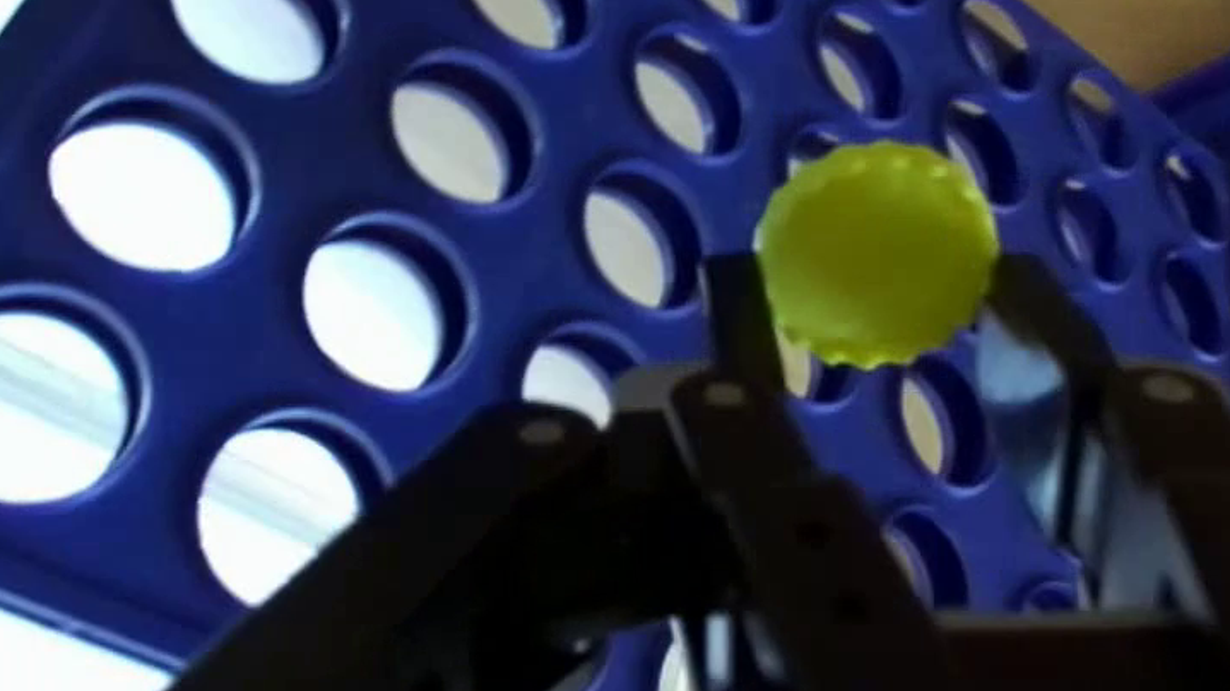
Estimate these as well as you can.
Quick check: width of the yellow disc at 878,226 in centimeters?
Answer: 3.0 cm
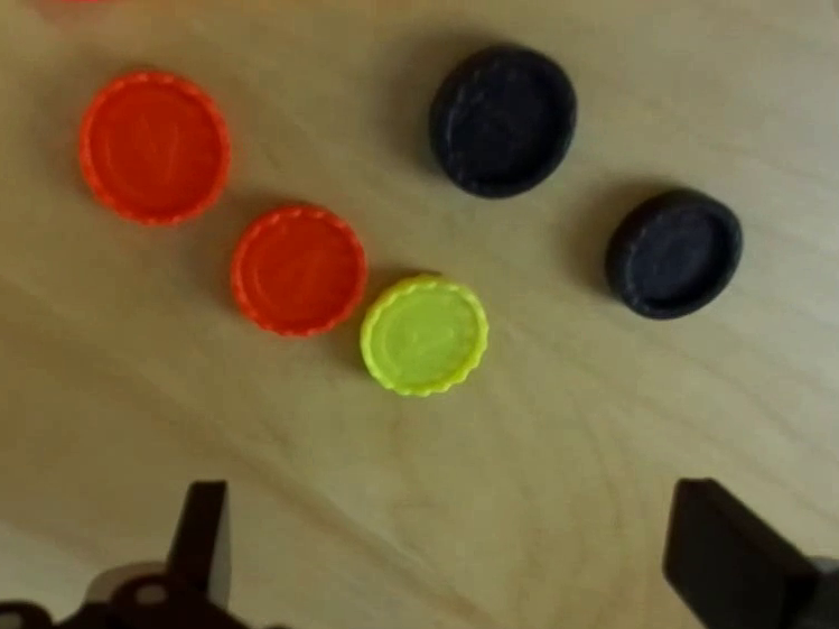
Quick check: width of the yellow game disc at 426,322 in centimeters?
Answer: 3.2 cm
